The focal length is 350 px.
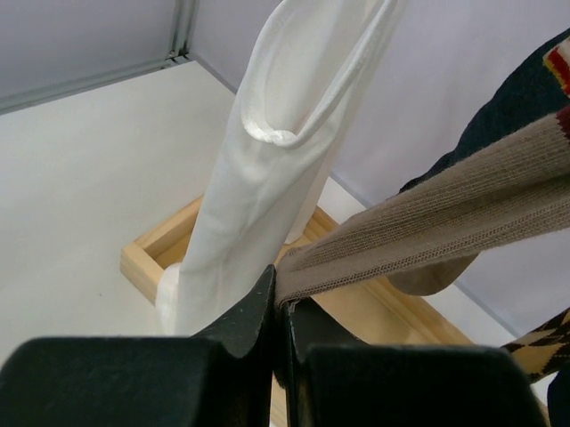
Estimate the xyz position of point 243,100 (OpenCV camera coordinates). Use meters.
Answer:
(-0.017, -0.048, 0.145)

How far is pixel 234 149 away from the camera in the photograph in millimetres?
158

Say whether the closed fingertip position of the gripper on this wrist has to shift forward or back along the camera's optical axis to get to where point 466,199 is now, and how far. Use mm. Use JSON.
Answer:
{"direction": "back", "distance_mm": 56}

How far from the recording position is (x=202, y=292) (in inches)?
9.66

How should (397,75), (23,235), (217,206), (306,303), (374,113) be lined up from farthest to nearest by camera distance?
(374,113)
(397,75)
(23,235)
(217,206)
(306,303)

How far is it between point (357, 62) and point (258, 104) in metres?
0.044

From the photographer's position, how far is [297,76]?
0.462ft

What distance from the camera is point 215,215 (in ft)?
0.612

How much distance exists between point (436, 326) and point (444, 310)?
0.284ft

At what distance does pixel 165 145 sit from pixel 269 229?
0.363 metres

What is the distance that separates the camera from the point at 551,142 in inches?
3.13

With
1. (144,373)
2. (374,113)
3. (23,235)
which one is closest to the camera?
(144,373)

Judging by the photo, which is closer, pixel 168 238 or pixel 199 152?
pixel 168 238

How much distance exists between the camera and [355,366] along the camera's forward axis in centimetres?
3.2

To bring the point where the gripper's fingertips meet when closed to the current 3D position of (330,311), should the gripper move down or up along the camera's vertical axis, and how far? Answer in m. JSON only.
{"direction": "down", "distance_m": 0.104}

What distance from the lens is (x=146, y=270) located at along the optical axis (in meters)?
0.342

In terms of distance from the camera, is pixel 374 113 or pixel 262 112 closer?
pixel 262 112

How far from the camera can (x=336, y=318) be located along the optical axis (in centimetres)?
45.1

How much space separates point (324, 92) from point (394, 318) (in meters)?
0.420

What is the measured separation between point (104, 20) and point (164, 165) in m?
0.256

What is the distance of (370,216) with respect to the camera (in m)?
0.104

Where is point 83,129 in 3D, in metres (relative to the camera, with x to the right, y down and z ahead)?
(-0.273, -0.118, 0.467)

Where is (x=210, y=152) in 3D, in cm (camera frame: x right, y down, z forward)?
(-11.4, -9.8, 53.4)

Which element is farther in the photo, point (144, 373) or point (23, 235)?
point (23, 235)

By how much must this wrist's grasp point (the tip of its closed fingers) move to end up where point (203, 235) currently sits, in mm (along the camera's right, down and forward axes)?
(-43, -9, 50)

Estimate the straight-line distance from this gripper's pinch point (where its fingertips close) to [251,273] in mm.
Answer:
92

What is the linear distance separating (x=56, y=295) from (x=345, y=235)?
34.8cm
